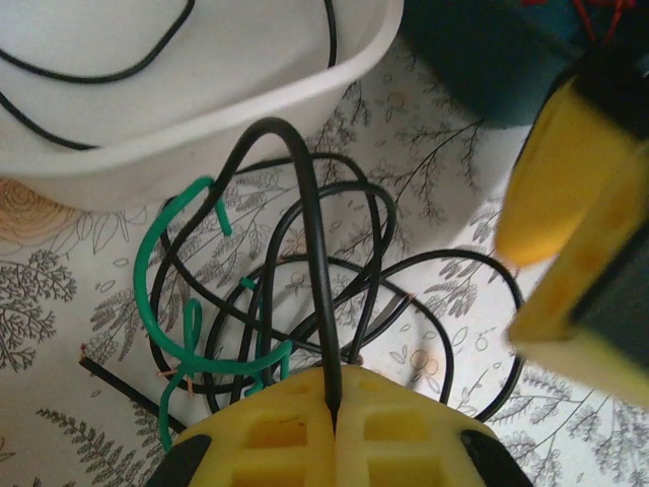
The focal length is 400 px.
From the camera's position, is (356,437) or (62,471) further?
(62,471)

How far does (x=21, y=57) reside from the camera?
0.165 metres

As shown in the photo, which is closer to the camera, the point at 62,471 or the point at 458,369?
the point at 62,471

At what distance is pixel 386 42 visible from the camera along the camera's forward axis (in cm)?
13.2

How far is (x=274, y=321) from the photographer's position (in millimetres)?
163

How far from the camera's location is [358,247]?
0.590 ft

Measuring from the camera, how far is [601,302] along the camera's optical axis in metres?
0.073

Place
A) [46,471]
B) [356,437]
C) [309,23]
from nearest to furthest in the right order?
1. [356,437]
2. [46,471]
3. [309,23]

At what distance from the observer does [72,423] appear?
138 millimetres

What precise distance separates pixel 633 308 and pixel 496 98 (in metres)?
0.147

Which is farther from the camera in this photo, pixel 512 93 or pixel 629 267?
pixel 512 93

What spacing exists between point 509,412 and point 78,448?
17.3cm

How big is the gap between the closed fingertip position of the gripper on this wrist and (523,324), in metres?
0.051

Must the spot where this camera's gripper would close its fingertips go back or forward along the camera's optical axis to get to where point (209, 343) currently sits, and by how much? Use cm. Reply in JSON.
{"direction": "forward", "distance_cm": 6.0}

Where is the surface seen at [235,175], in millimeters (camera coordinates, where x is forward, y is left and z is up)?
(176, 41, 31)

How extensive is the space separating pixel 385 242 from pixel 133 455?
0.418 ft

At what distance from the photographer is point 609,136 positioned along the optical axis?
4.77 inches

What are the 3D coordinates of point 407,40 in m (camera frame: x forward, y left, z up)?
(0.212, -0.043, 0.110)

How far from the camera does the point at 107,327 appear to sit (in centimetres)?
14.9

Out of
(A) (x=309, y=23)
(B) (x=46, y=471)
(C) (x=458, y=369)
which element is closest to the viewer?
(B) (x=46, y=471)

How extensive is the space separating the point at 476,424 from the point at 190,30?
201 millimetres

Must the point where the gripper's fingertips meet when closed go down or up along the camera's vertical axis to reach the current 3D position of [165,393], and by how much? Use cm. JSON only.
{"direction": "down", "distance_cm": 2.0}

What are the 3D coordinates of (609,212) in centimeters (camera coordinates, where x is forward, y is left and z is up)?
(8.2, -5.9, 0.7)

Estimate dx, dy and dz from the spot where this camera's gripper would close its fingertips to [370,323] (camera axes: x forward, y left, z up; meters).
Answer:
(0.078, -0.017, 0.000)

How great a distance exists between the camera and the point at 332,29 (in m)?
0.178

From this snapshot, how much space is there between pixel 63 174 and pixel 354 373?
86 millimetres

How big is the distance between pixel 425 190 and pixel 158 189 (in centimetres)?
12.2
